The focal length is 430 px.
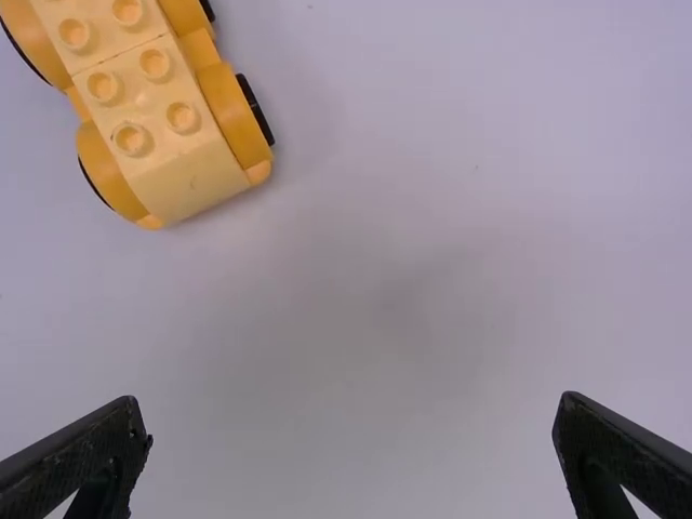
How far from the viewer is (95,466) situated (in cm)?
7.8

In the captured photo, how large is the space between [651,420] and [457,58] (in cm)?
18.3

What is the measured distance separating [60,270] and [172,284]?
0.139 feet

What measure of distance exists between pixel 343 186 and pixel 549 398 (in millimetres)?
130

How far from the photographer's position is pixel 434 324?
17.8 centimetres

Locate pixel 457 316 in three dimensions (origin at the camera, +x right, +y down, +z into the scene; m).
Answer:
(0.047, 0.022, 0.179)

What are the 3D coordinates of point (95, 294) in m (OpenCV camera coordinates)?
(-0.098, 0.012, 0.164)

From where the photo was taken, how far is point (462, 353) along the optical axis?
181 millimetres

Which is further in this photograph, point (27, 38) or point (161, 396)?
point (161, 396)

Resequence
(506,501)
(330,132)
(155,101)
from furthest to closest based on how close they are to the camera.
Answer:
(506,501)
(330,132)
(155,101)

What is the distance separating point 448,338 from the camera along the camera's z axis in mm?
179

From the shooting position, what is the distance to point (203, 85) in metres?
0.13

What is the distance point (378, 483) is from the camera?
183 millimetres

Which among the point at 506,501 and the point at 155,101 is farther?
the point at 506,501

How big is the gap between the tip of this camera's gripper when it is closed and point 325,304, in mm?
81

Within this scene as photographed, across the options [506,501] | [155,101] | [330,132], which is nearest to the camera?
[155,101]

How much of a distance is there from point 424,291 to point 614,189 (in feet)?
0.30

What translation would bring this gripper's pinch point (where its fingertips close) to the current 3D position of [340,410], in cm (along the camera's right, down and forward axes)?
(-0.4, 2.6, 8.3)

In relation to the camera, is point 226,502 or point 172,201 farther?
point 226,502

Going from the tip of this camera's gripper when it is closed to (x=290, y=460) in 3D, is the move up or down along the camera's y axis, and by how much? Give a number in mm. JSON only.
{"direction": "down", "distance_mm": 48}

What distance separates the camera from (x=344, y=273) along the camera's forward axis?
17.2 cm

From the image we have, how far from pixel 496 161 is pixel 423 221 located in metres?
0.04

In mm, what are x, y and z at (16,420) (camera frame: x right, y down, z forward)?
(-131, 61, 166)

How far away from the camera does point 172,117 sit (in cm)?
12.4

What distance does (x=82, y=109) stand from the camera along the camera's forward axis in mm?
138

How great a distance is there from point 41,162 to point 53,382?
0.279 ft

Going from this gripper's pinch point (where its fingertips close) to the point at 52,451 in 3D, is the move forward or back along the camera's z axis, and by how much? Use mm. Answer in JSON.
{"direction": "back", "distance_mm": 26}
